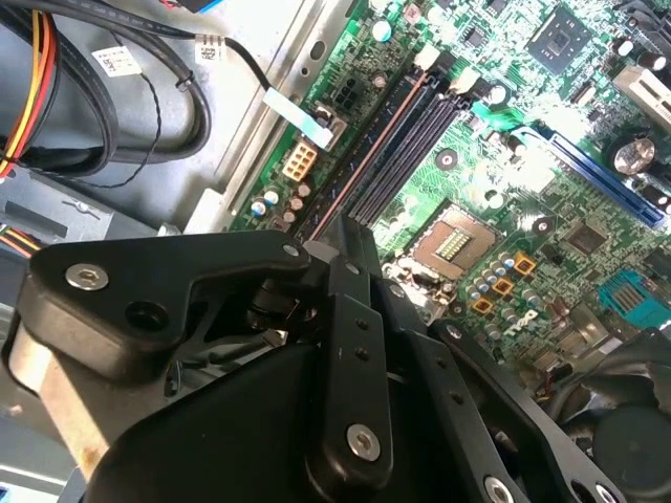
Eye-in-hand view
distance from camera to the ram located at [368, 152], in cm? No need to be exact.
19

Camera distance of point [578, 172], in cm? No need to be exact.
21

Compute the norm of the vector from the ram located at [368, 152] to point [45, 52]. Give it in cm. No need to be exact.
13

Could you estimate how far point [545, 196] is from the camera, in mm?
231

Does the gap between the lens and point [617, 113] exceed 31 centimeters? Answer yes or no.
No.

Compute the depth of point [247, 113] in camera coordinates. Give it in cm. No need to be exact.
22

